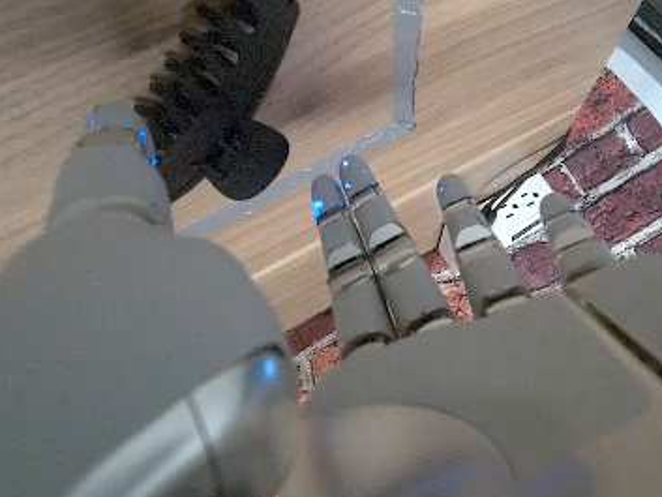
Relative to the camera, the spot at [372, 113] sits at a depth of 26.2 cm.
From the viewpoint of this photo, the spot at [631, 242] is 48.5 cm away.
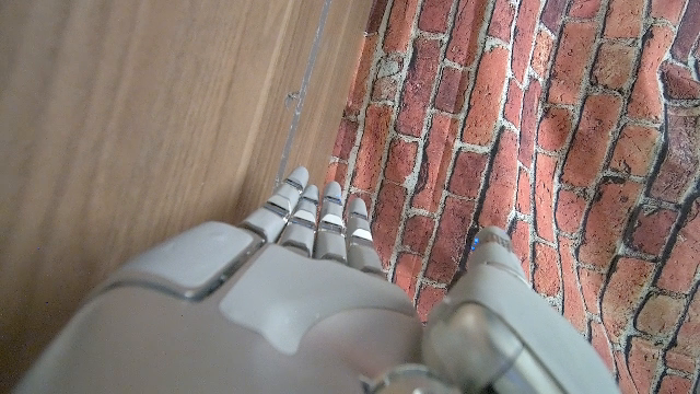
Relative to the camera, the spot at [412, 67] sits at a depth of 51.4 cm.
From the viewpoint of this photo, the spot at [203, 125] is 13.8 cm away.
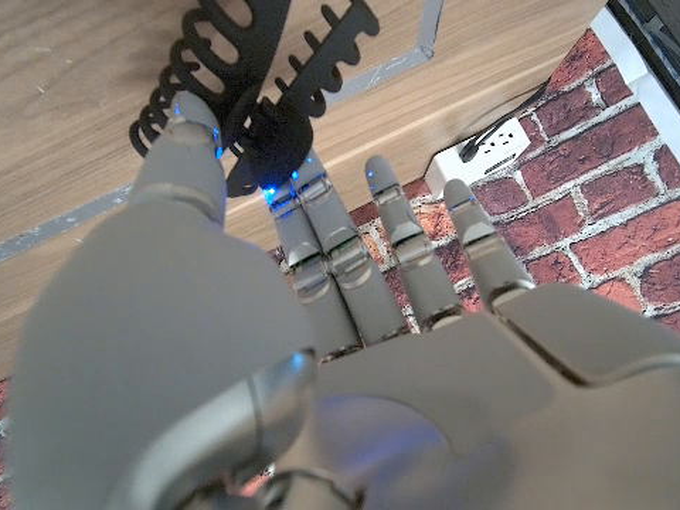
Relative to the camera, the spot at [659, 38] sits at a depth of 125.4 cm.
From the viewpoint of this photo, the spot at [624, 136] is 47.5 cm away.
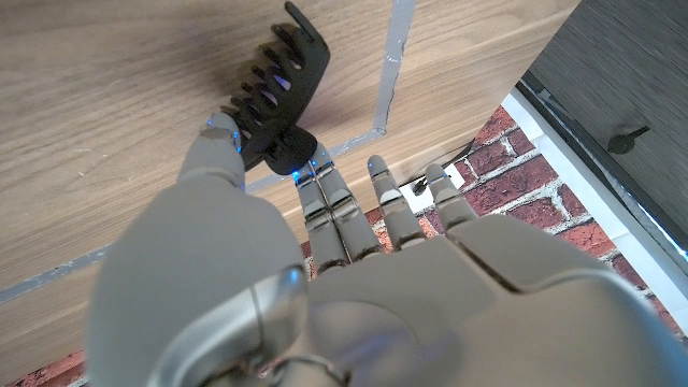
Relative to the camera, the spot at [190, 16] sits at a depth of 11.6 cm.
From the viewpoint of this photo, the spot at [530, 183] is 49.7 cm away.
